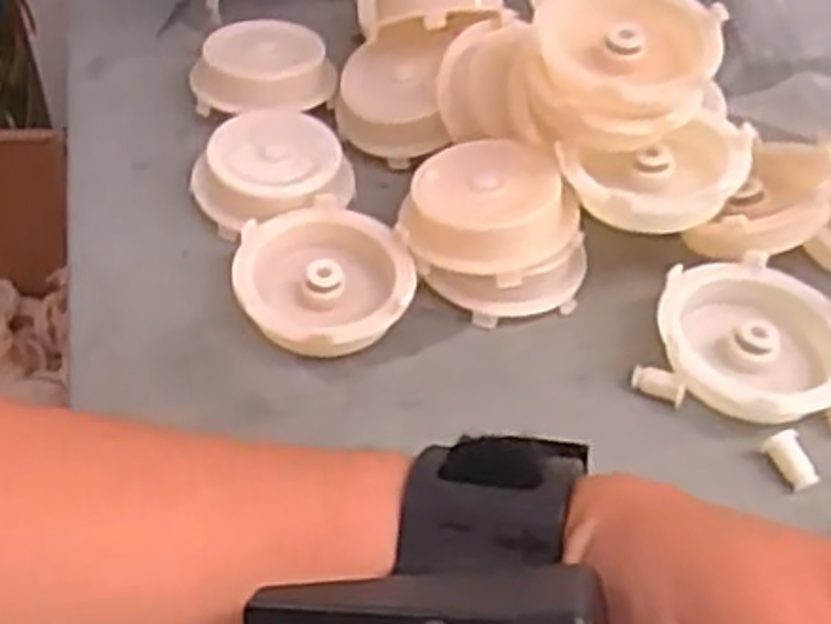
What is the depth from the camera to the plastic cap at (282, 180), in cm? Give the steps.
Opposite edges: (189, 190), (342, 145)
Actual span across the line of sight: about 5.8 cm
Apparent span = sqrt((342 - 189)^2 + (190 - 145)^2) = 159 px
Focal length: about 1090 px
Distance = focal length * actual span / apparent span = 1090 * 5.8 / 159 = 39.8 cm
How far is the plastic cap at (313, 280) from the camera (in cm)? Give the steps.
Opposite edges: (229, 277), (418, 277)
Actual span across the line of sight: about 6.3 cm
Apparent span = 418 - 229 = 189 px
Distance = focal length * actual span / apparent span = 1090 * 6.3 / 189 = 36.3 cm
